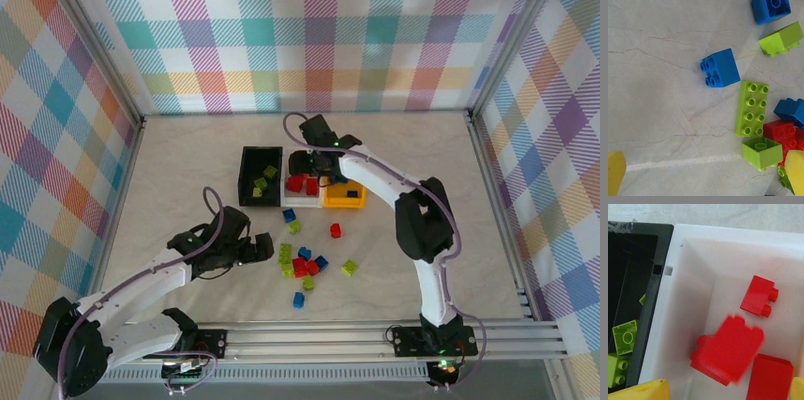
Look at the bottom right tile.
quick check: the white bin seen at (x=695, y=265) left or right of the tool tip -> Left.
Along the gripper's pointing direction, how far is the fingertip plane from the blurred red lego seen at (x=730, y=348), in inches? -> 2.4 in.
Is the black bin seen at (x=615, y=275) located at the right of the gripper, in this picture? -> No.
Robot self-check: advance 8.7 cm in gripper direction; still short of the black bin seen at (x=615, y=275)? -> Yes.
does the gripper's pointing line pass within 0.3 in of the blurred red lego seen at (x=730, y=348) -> No.
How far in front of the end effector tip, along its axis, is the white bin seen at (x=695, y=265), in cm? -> 8.8 cm.
